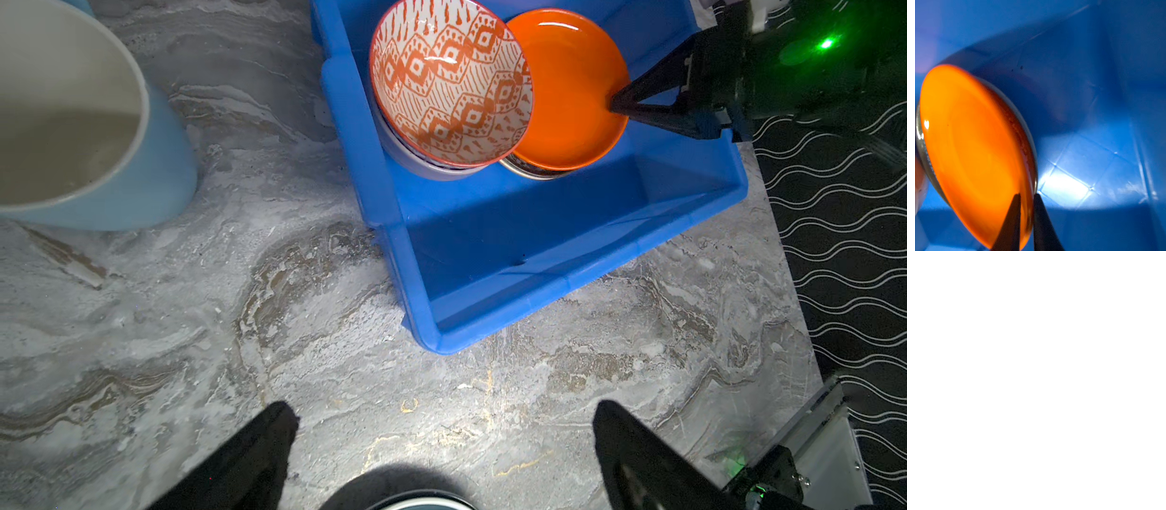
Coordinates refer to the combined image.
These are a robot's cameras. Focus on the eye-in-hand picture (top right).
What distance is there between the spot at pixel <1032, 209> and the orange plate at <972, 139>? Use mm.
82 millimetres
Could you figure out which of the spot at pixel <1127, 148> and the spot at pixel <1032, 209> is farther away?
the spot at pixel <1127, 148>
Report the depth value at the orange plate at <972, 139>. Use mm.
130 millimetres
